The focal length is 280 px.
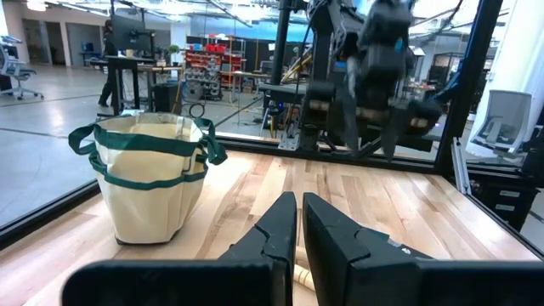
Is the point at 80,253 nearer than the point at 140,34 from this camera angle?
Yes

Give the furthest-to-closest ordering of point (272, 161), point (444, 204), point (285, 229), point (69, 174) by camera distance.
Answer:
point (69, 174) → point (272, 161) → point (444, 204) → point (285, 229)

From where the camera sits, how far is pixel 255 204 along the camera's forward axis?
1.664 ft

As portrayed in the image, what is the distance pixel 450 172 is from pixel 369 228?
1.432ft

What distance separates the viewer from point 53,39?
4697 millimetres

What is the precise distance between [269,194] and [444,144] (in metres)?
0.529

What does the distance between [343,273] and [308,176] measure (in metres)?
0.603

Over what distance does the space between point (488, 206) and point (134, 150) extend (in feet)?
3.146

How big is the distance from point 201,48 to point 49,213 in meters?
4.328

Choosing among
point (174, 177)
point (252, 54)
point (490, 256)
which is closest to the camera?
point (174, 177)

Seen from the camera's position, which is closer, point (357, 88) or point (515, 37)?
point (357, 88)

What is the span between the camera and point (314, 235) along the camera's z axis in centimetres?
8.6

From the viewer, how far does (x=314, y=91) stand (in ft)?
1.248

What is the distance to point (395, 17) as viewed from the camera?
1.150 ft

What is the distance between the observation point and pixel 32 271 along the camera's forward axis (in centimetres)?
31.5

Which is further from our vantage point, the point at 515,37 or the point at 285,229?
the point at 515,37

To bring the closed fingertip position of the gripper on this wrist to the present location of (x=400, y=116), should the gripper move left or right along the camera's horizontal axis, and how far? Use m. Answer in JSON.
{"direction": "right", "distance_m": 0.163}

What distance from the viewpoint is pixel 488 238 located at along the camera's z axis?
18.59 inches

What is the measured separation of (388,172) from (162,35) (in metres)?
4.634

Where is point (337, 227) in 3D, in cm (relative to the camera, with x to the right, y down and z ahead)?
(1.7, 1.9, 7.5)

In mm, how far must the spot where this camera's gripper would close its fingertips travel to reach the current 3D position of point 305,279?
262

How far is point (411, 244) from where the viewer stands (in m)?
0.435

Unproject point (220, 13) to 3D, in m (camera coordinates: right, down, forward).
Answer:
(-0.838, -2.223, 4.260)

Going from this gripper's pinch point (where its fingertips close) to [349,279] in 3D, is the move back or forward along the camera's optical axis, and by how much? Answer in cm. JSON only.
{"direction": "back", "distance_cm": 5.0}

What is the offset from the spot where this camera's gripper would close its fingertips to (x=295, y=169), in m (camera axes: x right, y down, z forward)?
(0.043, 0.016, 0.587)

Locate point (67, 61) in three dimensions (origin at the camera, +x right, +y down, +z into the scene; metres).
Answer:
(-3.650, -1.663, 4.799)

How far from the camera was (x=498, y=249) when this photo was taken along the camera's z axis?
0.444 m
